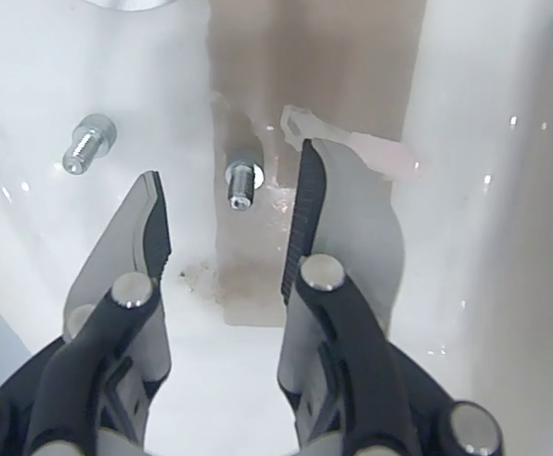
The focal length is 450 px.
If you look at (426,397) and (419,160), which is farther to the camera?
(419,160)

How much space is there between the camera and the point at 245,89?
13.2 centimetres

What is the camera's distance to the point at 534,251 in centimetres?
15.6

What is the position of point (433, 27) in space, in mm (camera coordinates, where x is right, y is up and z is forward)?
(44, 55, 122)

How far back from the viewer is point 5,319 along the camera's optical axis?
20.4cm

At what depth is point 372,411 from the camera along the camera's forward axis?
0.072 m

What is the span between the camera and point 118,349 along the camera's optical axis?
7.8 centimetres

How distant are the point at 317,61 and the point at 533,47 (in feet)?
0.188

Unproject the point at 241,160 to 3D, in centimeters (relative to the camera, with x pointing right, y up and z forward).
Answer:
(-1.0, 2.2, 14.7)

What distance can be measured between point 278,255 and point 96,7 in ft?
0.362

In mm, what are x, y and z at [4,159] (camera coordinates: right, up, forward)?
(-95, 24, 145)

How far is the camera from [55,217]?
6.45 inches

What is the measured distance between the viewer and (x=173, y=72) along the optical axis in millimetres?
127

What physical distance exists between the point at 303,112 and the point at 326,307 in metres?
0.071

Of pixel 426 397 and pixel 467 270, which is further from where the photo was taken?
pixel 467 270

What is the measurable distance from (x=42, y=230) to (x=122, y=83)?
0.076 metres

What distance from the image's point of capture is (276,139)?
14.4 cm

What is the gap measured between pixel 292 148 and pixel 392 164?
33 millimetres

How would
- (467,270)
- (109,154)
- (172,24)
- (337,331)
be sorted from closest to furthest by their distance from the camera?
(337,331), (172,24), (109,154), (467,270)

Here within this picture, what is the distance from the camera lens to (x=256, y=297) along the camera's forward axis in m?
0.196

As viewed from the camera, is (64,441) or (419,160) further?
(419,160)

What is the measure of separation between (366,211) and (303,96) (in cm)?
4.7

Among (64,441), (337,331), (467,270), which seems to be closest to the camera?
(64,441)
